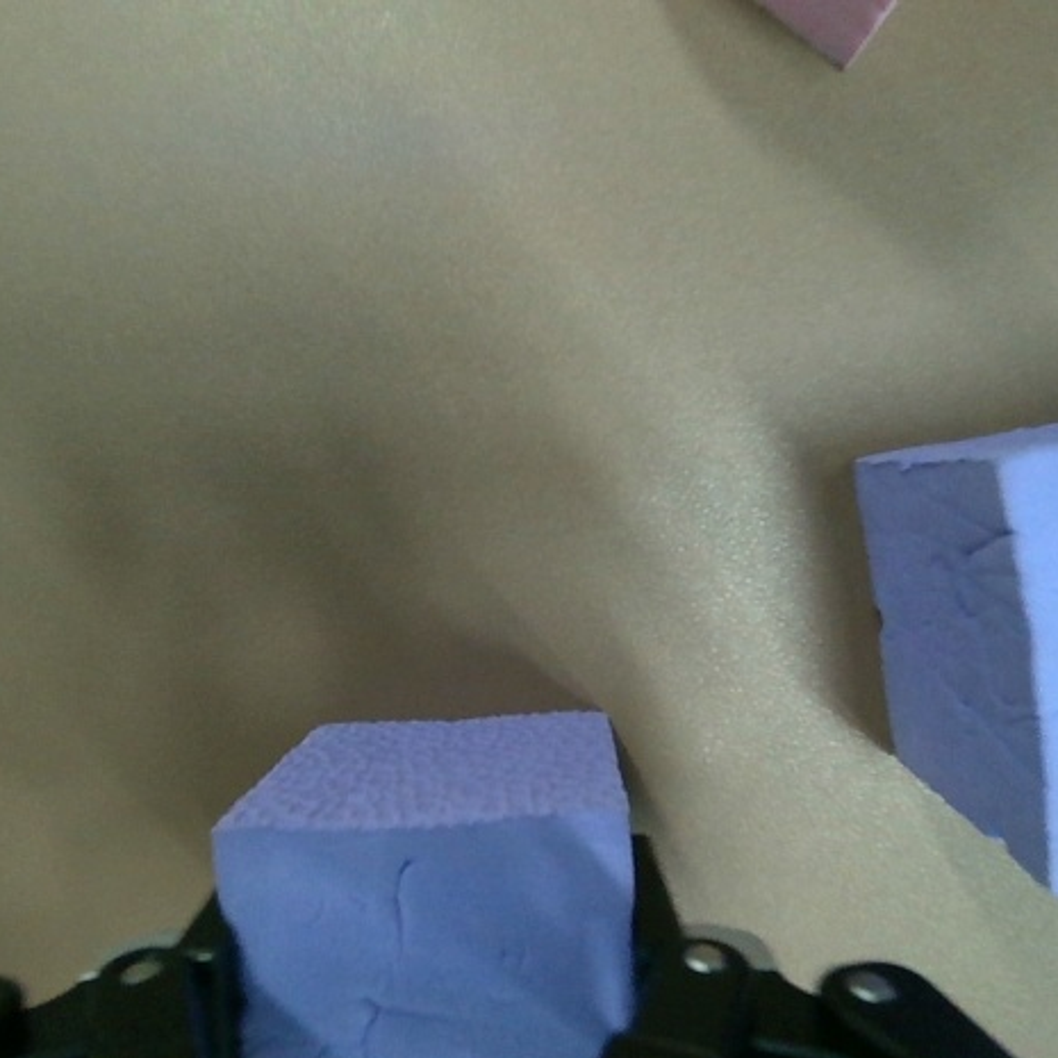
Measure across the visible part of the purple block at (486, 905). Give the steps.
Real size ≈ 5.5 cm
Endpoints: (229, 919), (631, 898)
Size in the image = √((631 - 229)² + (919 - 898)²) = 403 px
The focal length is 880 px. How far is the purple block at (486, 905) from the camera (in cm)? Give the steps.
Depth = focal length · real size / size in the image = 880 · 5.5 / 403 = 12.0 cm
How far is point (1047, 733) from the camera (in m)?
0.11
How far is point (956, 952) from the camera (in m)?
0.17
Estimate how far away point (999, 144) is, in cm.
16.0
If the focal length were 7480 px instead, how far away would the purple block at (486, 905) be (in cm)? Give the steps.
Depth = focal length · real size / size in the image = 7480 · 5.5 / 403 = 102.1 cm
